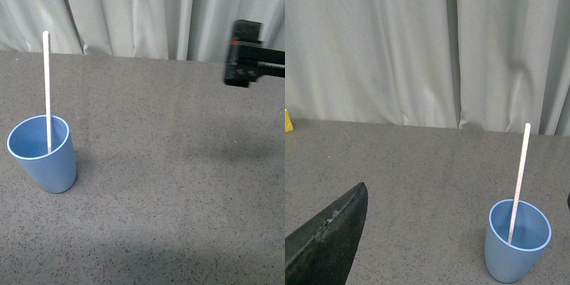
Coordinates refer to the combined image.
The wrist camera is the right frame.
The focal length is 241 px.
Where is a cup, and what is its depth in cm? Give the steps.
Location: (516, 249)
Endpoints: (485, 237), (545, 247)
Size in pixels = sqrt((545 - 485)**2 + (247 - 237)**2) = 61 px
True size ~ 7.6 cm
Distance from the camera = focal length * true size / size in pixels = 241 * 7.6 / 61 = 30.0 cm
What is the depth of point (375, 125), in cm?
71.1
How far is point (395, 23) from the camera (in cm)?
54.7
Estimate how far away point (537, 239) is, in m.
0.320
